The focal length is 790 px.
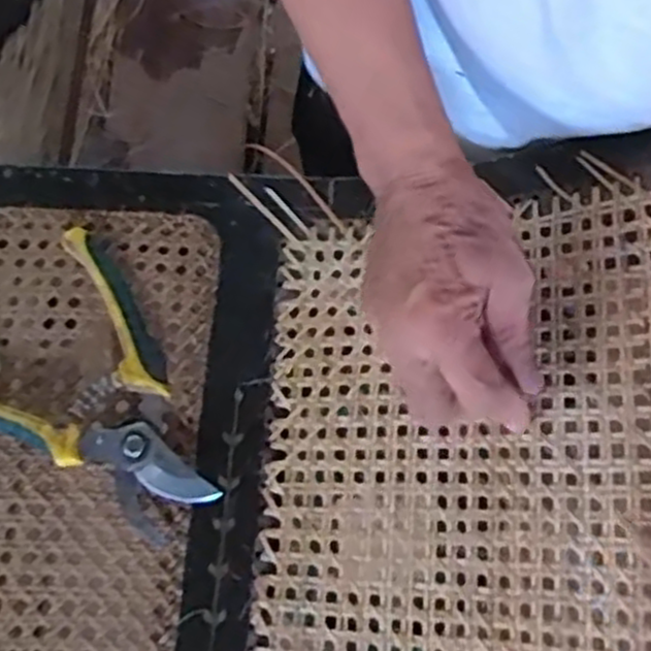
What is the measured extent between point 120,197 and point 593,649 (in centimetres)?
38.3

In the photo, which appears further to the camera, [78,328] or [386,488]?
[78,328]

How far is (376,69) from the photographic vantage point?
0.370m

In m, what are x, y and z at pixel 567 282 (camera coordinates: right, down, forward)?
(0.136, -0.024, 0.429)

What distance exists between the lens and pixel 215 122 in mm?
1337

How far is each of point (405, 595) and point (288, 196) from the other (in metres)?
0.257

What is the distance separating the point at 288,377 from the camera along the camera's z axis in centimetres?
49.5

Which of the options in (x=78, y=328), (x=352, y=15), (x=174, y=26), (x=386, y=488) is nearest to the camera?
(x=352, y=15)

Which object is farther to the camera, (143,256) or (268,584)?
(143,256)

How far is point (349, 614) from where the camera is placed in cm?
44.5

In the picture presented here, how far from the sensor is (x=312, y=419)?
483mm

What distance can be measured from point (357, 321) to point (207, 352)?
9.6 centimetres

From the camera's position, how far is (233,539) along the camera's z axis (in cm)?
48.0

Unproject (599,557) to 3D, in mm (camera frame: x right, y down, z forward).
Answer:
(135, 113, 386)

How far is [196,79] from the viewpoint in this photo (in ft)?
4.431

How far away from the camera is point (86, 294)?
51.2cm

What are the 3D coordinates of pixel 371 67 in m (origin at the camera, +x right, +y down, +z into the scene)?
(0.022, -0.125, 0.370)

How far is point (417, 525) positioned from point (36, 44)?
1189mm

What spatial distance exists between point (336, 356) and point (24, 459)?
193mm

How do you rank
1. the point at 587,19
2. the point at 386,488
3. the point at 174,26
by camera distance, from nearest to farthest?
the point at 587,19 < the point at 386,488 < the point at 174,26

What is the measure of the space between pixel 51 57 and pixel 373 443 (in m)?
1.099

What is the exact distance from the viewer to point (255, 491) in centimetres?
48.6

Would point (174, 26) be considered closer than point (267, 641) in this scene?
No
